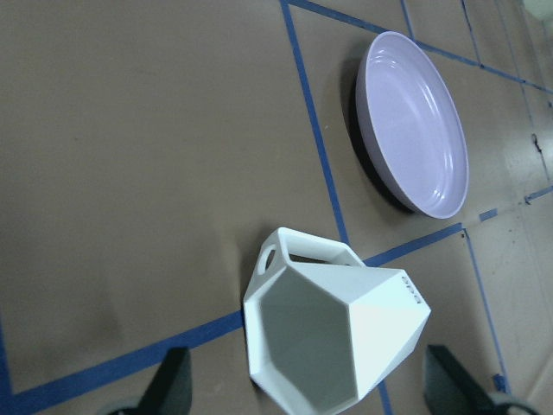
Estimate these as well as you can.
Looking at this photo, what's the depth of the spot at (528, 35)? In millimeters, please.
1028 millimeters
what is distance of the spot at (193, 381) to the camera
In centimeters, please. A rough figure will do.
21 centimeters
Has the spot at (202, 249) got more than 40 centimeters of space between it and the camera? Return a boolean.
false
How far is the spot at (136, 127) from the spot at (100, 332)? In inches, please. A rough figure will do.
4 inches
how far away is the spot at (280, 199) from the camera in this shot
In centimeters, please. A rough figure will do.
29 centimeters
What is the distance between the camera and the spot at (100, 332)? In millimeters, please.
185 millimeters
